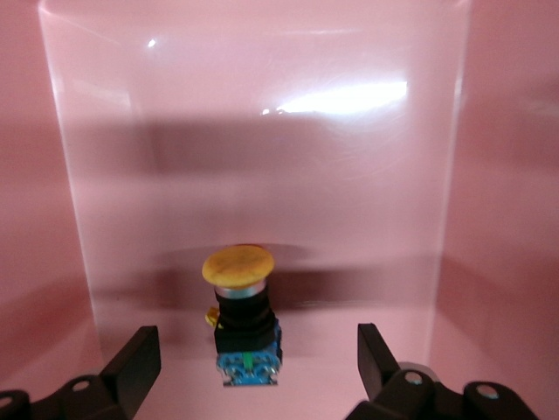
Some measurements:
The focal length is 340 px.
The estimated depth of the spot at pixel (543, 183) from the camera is 13 cm.
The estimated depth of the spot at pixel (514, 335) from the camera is 14 cm.
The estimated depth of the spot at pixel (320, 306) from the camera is 21 cm.
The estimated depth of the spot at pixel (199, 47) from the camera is 18 cm.
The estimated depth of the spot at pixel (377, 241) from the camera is 20 cm.
